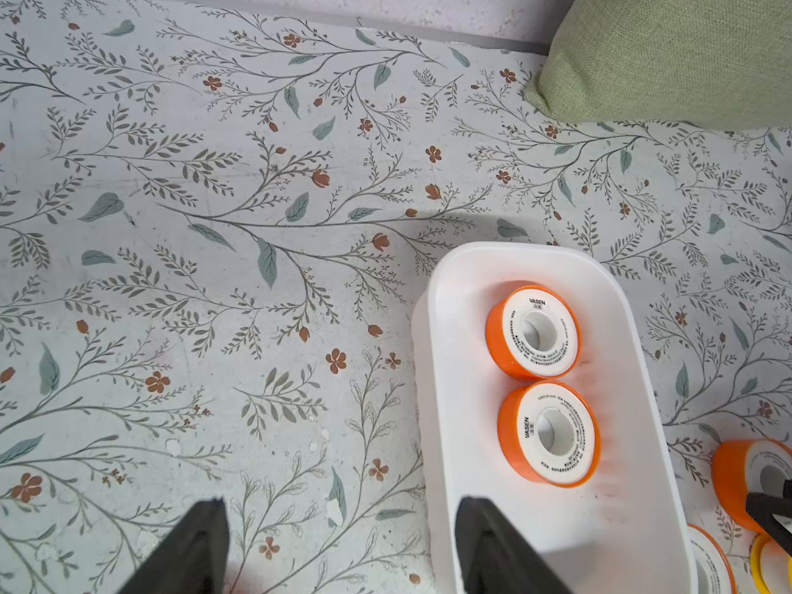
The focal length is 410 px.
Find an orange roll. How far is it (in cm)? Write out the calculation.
Pixel: (752, 464)
Opposite edges: (724, 509), (781, 443)
Apparent span = sqrt((781 - 724)^2 + (509 - 443)^2) = 87 px
Actual span: about 7.3 cm
Depth = focal length * actual span / apparent span = 410 * 7.3 / 87 = 34.4 cm
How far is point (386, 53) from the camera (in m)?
0.413
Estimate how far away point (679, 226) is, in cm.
42.3
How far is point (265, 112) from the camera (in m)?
0.361
